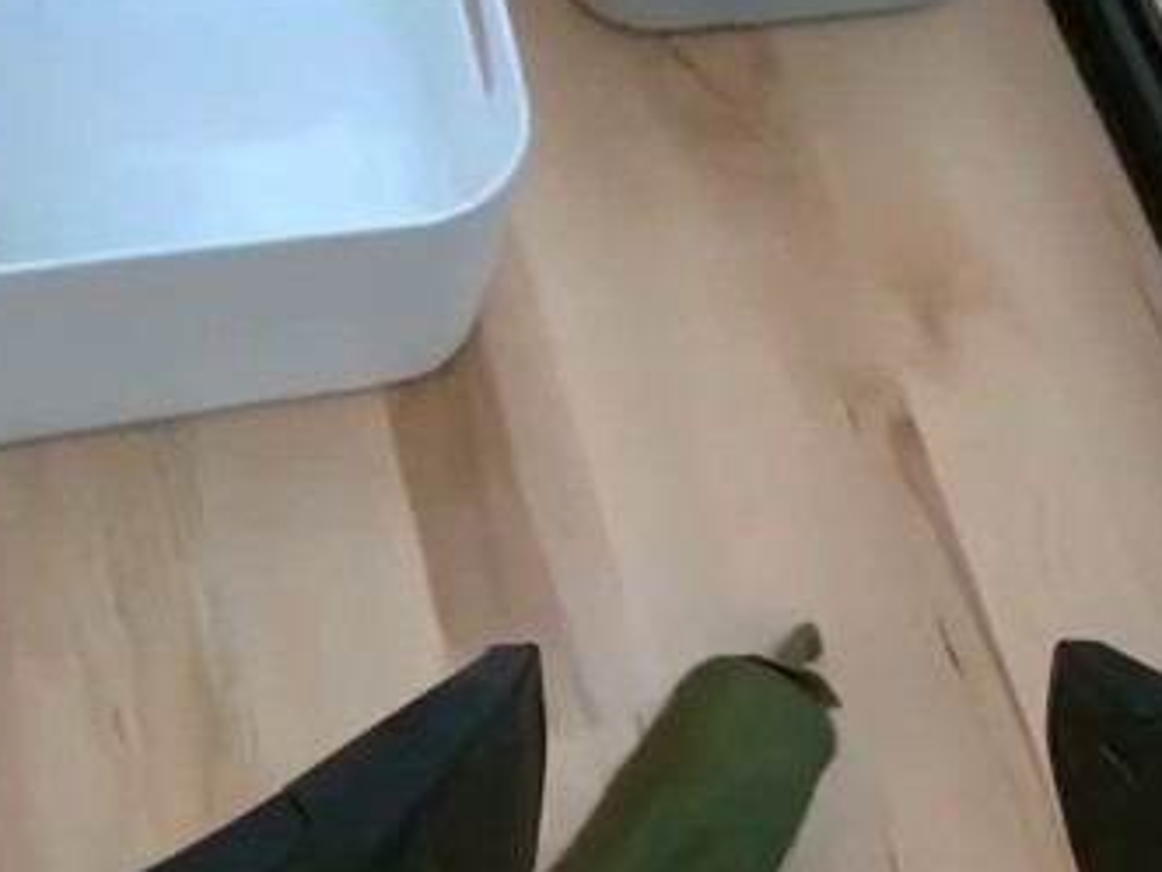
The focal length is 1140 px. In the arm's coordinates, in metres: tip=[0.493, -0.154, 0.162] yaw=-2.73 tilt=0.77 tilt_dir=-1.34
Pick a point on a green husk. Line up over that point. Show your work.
Green husk: at (680, 866)
Going straight down, the gripper lands at: (629, 845)
Error right in the picture ≈ 0.010 m
Error up in the picture ≈ -0.003 m
Picture right, in the arm's axes = (cos(yaw), sin(yaw)) = (cos(-2.73), sin(-2.73)) = (-0.916, -0.400)
Picture up, in the arm's axes = (-sin(yaw), cos(yaw)) = (0.400, -0.916)
Move = error right * picture right + error up * picture up = 0.010 * (-0.916, -0.400) + (-0.003) * (0.400, -0.916) = (-0.010, -0.001) m
Goal = tip + move = (0.493, -0.154) + (-0.010, -0.001) = (0.483, -0.155) m
Distance to move = sqrt((-0.010)^2 + (-0.001)^2) = 0.010 m
Lined up before the move (within 0.02 m)? 0.010 < 0.02, so yes
